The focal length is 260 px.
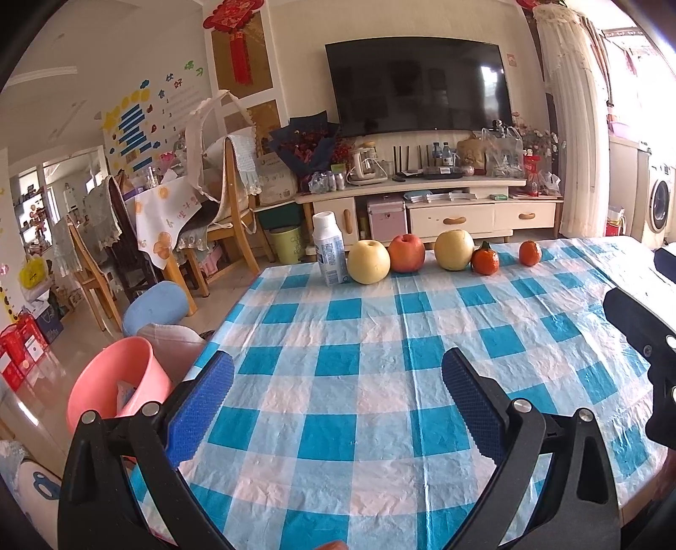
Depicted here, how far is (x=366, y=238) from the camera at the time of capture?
1.569 metres

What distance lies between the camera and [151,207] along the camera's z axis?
1052mm

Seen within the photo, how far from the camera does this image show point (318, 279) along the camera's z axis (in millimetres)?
529

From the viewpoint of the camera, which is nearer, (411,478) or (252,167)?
(411,478)

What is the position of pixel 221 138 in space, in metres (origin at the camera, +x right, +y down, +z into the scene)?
(-0.760, -0.904, 1.373)

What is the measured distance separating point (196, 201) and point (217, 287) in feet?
2.064

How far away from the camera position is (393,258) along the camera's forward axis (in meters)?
0.477

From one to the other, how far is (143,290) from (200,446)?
63.70 inches

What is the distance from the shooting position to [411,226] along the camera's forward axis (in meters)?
1.458

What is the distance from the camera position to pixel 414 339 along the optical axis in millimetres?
335

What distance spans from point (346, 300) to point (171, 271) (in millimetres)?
1230

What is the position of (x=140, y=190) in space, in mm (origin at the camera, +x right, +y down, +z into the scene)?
(-1075, -483, 1039)

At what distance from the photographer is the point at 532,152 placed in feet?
4.037

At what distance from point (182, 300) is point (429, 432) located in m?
0.757

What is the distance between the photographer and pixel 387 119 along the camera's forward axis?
1.411 metres

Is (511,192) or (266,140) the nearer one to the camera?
(511,192)

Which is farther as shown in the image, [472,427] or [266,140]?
[266,140]
